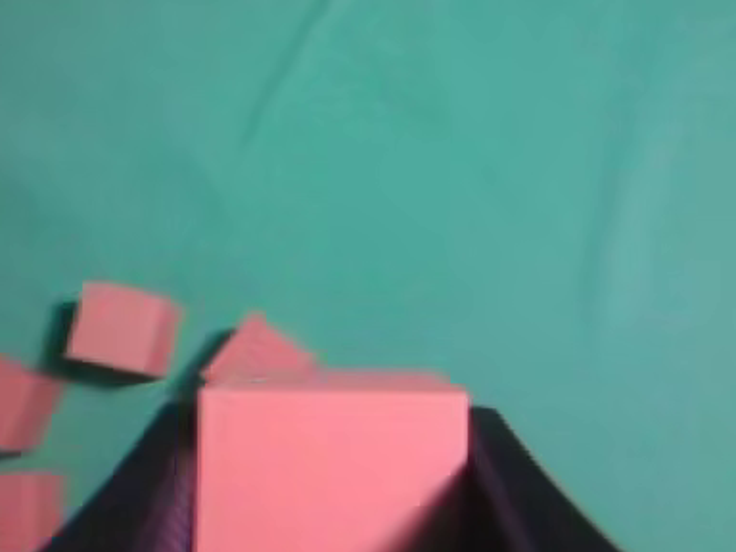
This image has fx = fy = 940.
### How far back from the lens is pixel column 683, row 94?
roughly 40 centimeters

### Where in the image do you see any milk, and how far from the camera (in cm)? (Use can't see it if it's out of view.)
can't see it

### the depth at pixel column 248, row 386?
roughly 11 centimeters

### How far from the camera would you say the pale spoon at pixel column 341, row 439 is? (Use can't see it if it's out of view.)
can't see it

